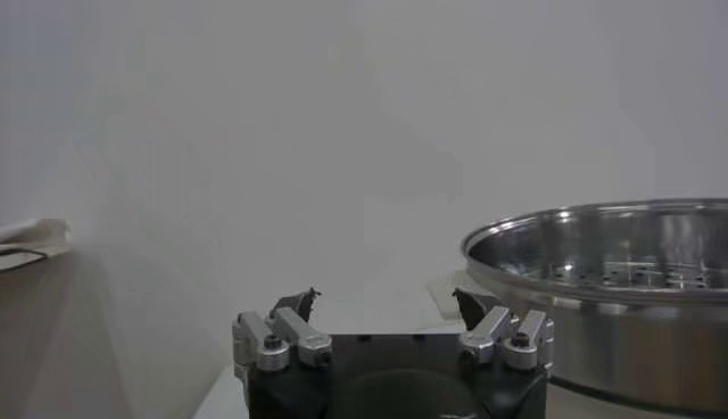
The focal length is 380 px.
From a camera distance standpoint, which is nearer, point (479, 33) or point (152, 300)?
point (479, 33)

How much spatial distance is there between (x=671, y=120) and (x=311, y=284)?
0.70 meters

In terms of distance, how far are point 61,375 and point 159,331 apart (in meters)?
0.21

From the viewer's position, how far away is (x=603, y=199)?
2.191 ft

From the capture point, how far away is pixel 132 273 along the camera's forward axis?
66.3 cm

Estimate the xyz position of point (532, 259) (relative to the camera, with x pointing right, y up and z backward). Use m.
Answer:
(0.195, -0.056, -0.434)

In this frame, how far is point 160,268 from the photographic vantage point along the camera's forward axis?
663mm

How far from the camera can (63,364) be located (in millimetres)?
690

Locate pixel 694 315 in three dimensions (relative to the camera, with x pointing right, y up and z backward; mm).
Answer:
(179, -57, -202)

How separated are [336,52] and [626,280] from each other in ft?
1.70

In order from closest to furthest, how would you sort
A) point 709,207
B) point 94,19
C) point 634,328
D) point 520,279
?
point 634,328 < point 520,279 < point 709,207 < point 94,19

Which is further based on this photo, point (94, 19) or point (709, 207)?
point (94, 19)

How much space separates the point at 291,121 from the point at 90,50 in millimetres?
344

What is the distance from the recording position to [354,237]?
2.182 feet

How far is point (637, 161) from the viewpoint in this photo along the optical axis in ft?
2.16

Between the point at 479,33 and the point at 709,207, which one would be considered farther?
the point at 479,33

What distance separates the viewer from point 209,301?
67.6cm

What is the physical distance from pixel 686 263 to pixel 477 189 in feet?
1.04

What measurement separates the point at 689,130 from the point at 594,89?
0.629 ft

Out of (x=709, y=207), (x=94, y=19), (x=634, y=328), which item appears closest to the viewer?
(x=634, y=328)

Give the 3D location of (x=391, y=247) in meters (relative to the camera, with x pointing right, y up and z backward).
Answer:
(0.047, -0.065, -0.671)

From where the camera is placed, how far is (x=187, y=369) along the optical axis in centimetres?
69.9

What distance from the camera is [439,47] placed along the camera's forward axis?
0.62 meters
